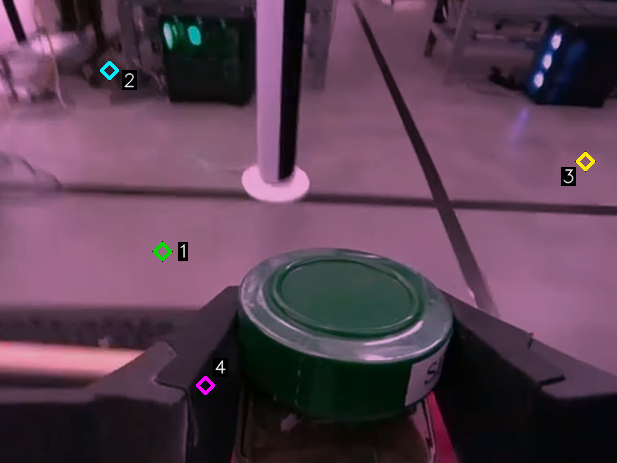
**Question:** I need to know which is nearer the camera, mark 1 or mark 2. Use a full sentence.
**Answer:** When mark 1 and mark 2 are compared by distance to the camera, the closer is mark 1.

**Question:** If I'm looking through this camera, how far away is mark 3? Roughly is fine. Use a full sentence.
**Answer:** The depth at mark 3 is 2.3 meters.

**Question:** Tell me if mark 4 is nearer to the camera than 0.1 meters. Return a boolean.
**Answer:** true

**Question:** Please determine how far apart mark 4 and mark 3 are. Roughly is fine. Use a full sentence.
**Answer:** The Euclidean distance from mark 4 to mark 3 measures 2.7 meters.

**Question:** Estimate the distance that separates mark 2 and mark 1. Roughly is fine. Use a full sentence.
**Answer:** A string stretched from mark 2 to mark 1 would measure 1.8 meters.

